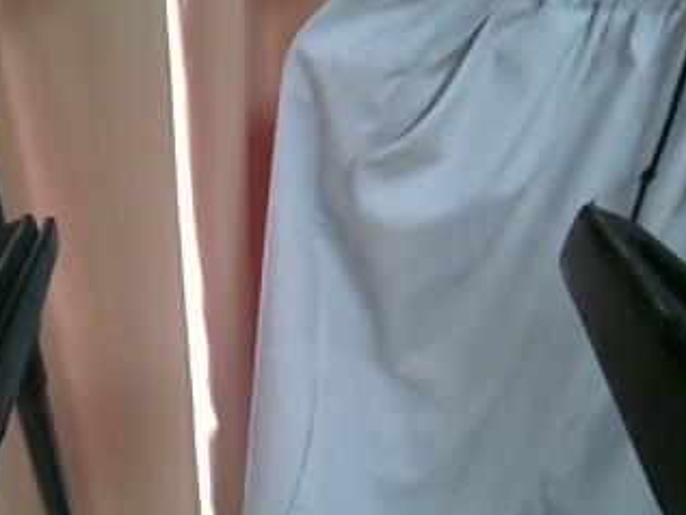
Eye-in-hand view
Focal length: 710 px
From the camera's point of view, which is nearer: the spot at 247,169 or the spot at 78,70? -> spot at 78,70
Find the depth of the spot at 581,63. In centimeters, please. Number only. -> 39.7
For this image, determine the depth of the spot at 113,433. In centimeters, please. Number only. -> 76.2
